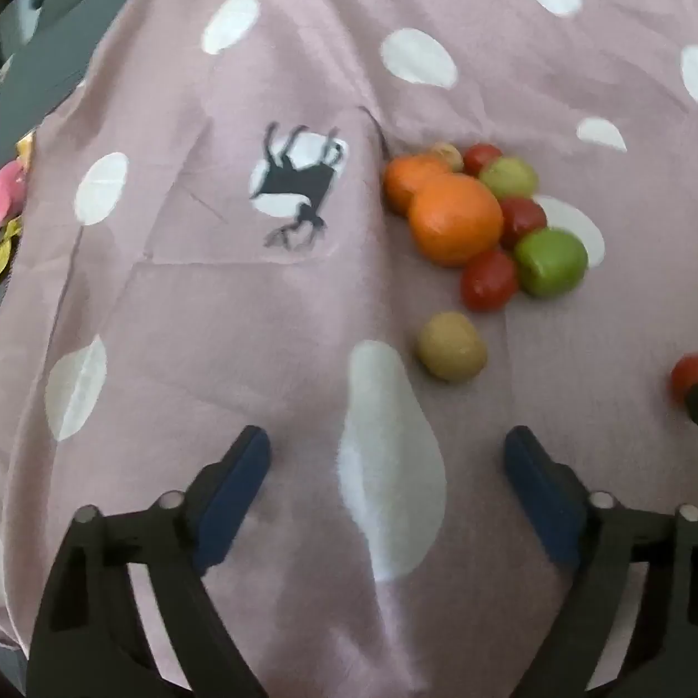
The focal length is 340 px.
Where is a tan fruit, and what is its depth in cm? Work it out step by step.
Pixel: (451, 346)
Endpoints: (430, 320), (472, 377)
Size in pixels = sqrt((472 - 430)**2 + (377 - 320)**2) = 71 px
Physical size ~ 2.7 cm
Depth = focal length * physical size / size in pixels = 340 * 2.7 / 71 = 12.9 cm
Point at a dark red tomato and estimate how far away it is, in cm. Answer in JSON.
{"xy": [524, 216], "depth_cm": 15.7}
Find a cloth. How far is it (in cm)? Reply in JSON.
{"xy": [386, 564], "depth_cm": 7.0}
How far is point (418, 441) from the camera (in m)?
0.100
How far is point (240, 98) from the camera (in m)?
0.186
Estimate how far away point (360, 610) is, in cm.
8.2
